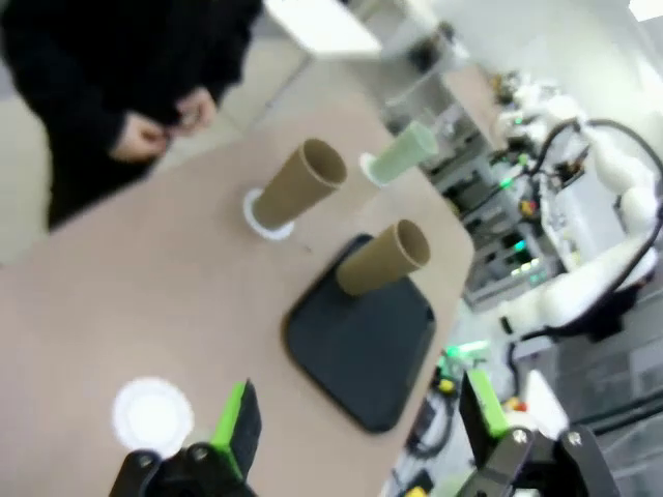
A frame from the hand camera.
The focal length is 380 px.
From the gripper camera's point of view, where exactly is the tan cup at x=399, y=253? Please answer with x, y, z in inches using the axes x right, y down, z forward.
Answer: (4.0, -0.1, 21.8)
